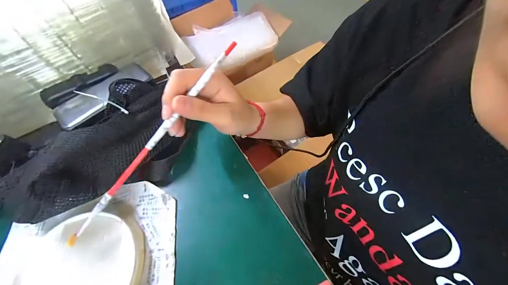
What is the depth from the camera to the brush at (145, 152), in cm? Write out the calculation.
Edge pixels: (235, 42), (68, 246)
Physical span across the line of sight ≈ 25.3 cm
Span in pixels = √((235 - 68)² + (246 - 42)²) = 264 px
Focal length ≈ 220 px
Distance from the camera = focal length × physical span / span in pixels = 220 × 25.3 / 264 = 21.1 cm
